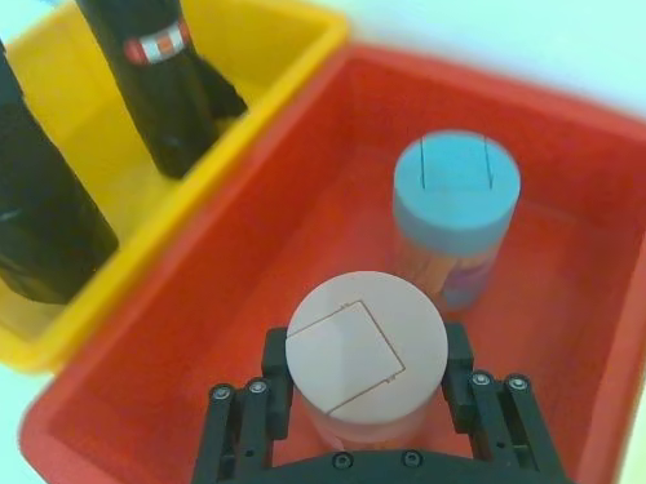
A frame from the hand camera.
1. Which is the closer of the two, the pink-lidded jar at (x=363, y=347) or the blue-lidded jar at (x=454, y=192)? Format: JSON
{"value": "pink-lidded jar"}
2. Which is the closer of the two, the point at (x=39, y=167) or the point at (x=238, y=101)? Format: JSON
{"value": "point at (x=39, y=167)"}
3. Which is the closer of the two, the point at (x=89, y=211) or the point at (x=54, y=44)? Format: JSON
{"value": "point at (x=89, y=211)"}
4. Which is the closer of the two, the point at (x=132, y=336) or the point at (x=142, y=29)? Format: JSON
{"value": "point at (x=132, y=336)"}
